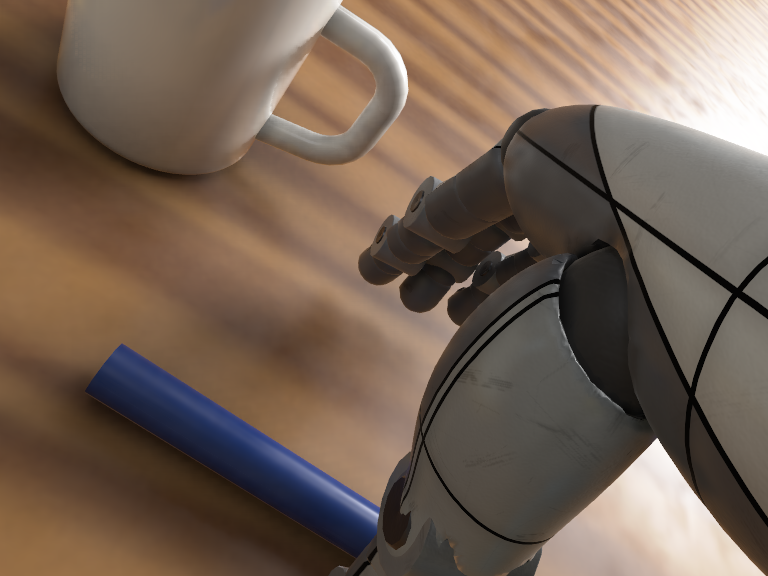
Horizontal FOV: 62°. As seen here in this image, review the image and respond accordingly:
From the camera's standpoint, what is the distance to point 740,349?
2.43 inches

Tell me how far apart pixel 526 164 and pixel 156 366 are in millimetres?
114

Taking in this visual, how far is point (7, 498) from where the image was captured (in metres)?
0.15

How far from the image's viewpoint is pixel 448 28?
39.3 centimetres

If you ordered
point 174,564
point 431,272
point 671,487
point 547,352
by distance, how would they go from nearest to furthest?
point 547,352 < point 174,564 < point 431,272 < point 671,487

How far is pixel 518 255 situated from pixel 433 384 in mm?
113

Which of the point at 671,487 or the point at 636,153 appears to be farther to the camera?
the point at 671,487

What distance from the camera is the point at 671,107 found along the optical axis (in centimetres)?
53.7

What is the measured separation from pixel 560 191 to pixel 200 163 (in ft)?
0.50

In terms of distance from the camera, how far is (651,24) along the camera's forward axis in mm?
624

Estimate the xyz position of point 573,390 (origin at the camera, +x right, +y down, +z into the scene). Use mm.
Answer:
(25, 13, 83)

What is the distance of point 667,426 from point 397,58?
0.531ft

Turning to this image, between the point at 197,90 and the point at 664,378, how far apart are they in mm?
164

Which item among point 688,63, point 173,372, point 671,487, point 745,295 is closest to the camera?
point 745,295

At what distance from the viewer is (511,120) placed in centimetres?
37.8

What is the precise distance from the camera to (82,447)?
0.548 feet

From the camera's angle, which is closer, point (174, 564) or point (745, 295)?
point (745, 295)

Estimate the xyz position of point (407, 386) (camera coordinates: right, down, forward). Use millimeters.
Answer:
(9, 37, 236)

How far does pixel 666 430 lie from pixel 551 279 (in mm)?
26

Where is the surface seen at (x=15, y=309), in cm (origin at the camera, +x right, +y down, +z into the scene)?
(-10.2, 0.6, 17.5)

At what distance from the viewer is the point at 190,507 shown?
17.4cm

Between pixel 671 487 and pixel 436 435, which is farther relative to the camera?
pixel 671 487

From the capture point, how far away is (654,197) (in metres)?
0.08
